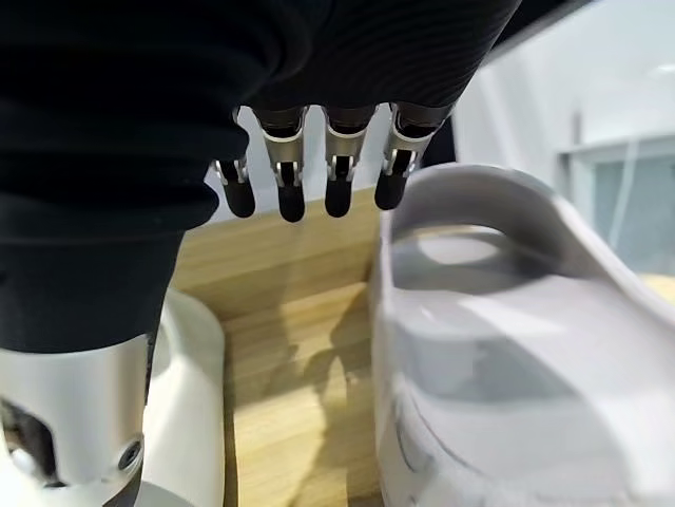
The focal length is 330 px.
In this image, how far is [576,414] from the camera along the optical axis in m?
0.158

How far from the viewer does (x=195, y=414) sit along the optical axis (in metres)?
0.182

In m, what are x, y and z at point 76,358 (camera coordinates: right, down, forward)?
(-0.044, 0.016, 0.060)

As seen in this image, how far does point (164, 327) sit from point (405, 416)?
0.490ft

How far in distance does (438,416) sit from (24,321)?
16.2cm

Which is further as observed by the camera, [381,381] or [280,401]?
[280,401]

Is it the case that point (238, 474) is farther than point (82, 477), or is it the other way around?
point (238, 474)

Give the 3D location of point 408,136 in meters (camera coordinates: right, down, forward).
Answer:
(0.032, -0.048, 0.121)

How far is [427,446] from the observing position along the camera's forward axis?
0.393 ft

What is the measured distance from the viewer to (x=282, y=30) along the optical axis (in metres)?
0.051

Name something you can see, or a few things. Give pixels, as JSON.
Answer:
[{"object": "grey slipper", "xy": [507, 350]}]

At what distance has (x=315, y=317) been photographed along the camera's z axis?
0.870ft

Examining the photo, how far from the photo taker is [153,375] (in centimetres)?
18.2

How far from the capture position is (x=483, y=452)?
0.148 m

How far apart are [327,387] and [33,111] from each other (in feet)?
0.717

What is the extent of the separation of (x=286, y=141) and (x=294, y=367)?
165mm

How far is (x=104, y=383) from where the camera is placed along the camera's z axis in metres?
0.065

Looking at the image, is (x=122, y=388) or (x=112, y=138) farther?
(x=122, y=388)
